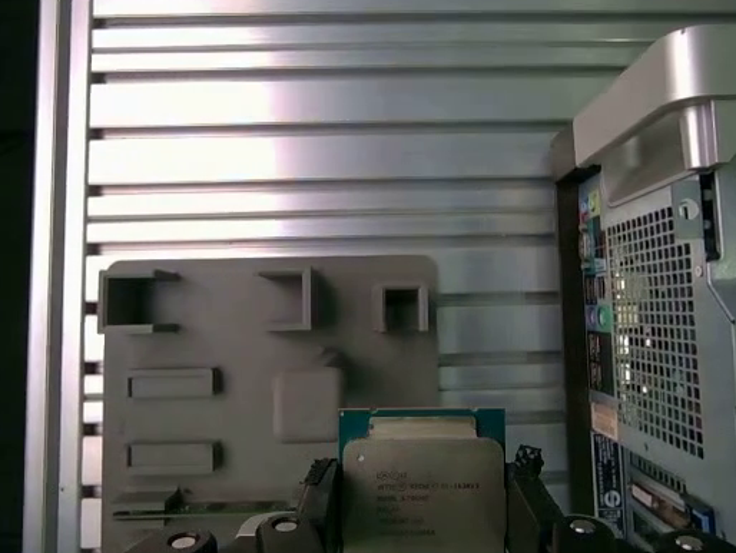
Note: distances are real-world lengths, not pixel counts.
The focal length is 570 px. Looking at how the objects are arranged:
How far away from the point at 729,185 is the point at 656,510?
18.3cm

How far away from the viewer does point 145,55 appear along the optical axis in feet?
1.301

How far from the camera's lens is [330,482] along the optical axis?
139 mm

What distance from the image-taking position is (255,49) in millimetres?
395

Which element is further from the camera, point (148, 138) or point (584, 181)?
point (148, 138)

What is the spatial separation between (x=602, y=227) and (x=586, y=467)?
0.154 meters

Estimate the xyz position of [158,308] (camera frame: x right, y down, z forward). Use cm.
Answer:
(-13.8, 2.1, 38.0)

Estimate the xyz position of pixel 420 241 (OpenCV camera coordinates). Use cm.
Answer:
(3.6, -2.4, 38.6)

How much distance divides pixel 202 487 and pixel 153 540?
286 millimetres

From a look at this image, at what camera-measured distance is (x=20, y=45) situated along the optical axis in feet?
4.116

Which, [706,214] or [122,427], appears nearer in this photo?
[706,214]

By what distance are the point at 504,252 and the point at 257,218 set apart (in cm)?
17.0

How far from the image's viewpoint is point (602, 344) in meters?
0.338

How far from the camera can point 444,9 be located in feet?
1.292

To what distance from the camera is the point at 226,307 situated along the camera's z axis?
37.8cm

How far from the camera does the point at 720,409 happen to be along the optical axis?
22.0 cm

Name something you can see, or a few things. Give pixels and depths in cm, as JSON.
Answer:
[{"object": "fixture", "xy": [216, 341], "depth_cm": 37.7}, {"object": "cpu", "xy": [423, 510], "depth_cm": 14.9}]

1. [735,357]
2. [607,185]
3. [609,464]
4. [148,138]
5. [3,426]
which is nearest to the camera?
[735,357]
